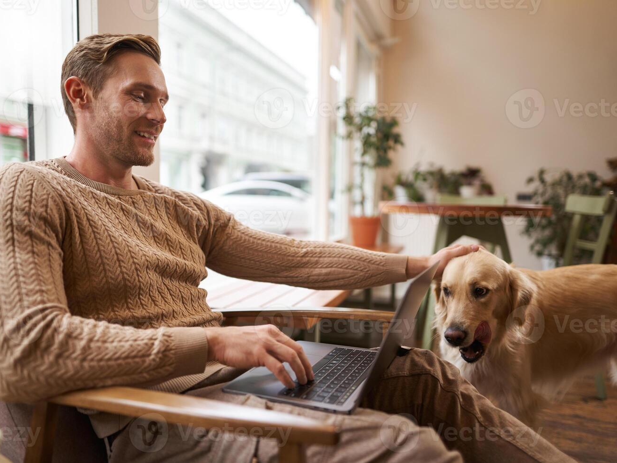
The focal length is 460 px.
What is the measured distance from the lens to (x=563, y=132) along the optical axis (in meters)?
5.01

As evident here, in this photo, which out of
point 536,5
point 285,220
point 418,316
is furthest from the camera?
point 536,5

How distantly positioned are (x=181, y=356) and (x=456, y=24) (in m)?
5.54

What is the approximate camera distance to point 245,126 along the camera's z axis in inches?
115

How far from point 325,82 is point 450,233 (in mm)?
1682

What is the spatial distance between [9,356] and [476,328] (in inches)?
47.6

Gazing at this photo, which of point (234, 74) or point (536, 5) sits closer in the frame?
point (234, 74)

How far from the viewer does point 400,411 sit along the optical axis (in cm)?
110

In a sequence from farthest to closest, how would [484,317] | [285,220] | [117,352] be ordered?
1. [285,220]
2. [484,317]
3. [117,352]

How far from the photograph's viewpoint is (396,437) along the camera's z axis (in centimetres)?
80

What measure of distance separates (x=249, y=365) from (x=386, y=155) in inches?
133

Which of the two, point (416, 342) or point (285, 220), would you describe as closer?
point (416, 342)

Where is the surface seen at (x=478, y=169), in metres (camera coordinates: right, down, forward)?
(1.92, -0.70, 5.23)

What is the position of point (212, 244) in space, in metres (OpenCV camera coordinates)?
(-0.30, 0.04, 1.44)

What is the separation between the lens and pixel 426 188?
541cm

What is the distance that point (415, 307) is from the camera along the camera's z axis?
3.68 ft

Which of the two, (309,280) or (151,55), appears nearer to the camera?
(151,55)

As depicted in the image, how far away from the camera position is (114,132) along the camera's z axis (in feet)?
3.78

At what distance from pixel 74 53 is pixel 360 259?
38.1 inches

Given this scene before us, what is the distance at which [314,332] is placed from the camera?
83.7 inches

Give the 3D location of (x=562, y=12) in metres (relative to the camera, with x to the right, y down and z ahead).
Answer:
(2.74, -2.36, 5.01)

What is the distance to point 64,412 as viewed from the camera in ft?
3.06

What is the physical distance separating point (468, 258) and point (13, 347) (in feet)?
3.98
